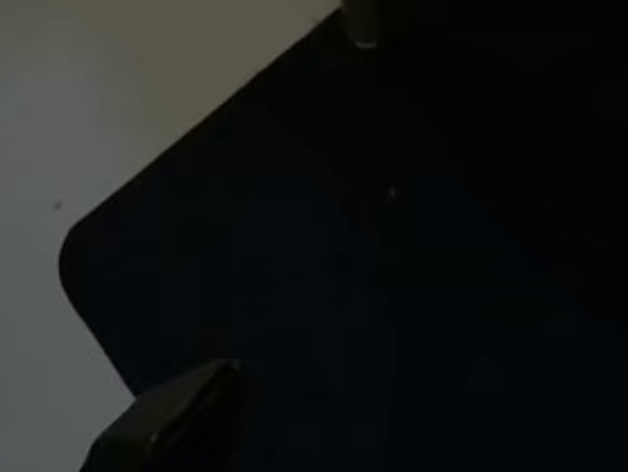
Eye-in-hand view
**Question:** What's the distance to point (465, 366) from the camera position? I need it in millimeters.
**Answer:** 667

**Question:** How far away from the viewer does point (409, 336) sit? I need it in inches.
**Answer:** 26.6

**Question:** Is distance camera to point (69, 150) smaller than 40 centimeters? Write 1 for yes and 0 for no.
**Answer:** 0

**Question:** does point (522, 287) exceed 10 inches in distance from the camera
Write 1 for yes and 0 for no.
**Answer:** 1

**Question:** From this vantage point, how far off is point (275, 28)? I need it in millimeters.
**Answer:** 708

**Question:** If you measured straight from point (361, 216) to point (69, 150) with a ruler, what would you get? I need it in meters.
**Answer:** 0.231

